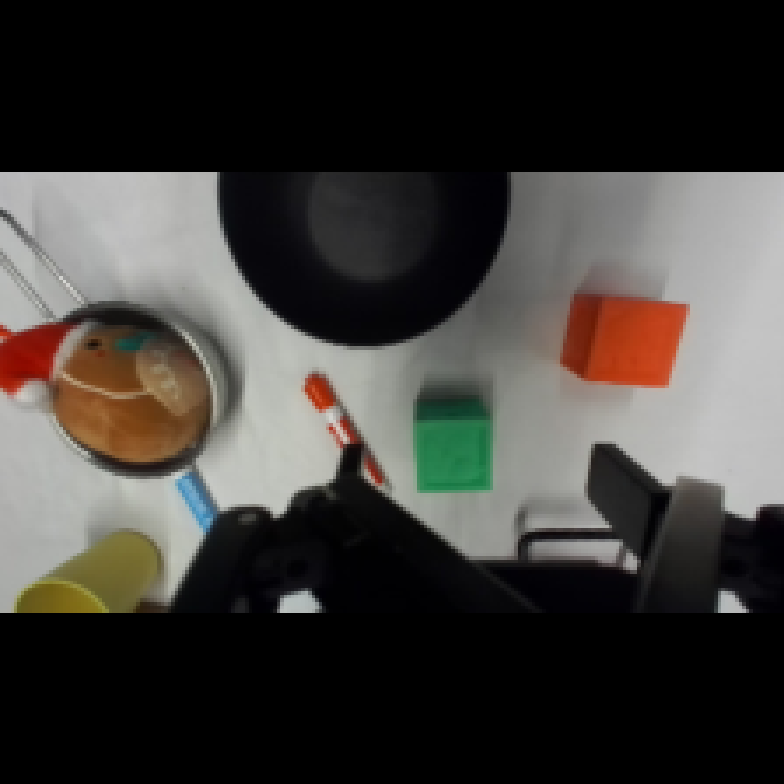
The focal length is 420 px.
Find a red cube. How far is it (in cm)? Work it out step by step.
Position in the image: (624, 337)
Edge pixels: (616, 382), (630, 299)
Size in pixels = √((630 - 616)² + (382 - 299)²) = 84 px
Actual size ≈ 5.3 cm
Depth = focal length × actual size / size in pixels = 420 × 5.3 / 84 = 26.5 cm
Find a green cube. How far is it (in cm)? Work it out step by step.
Position in the image: (453, 439)
Edge pixels: (418, 446), (491, 446)
Size in pixels = 491 - 418 = 73 px
Actual size ≈ 5.1 cm
Depth = focal length × actual size / size in pixels = 420 × 5.1 / 73 = 29.3 cm
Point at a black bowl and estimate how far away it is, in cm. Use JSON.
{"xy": [365, 246], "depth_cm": 31.3}
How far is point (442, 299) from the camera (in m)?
0.280
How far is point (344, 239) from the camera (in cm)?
31.3
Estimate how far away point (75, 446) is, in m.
0.321
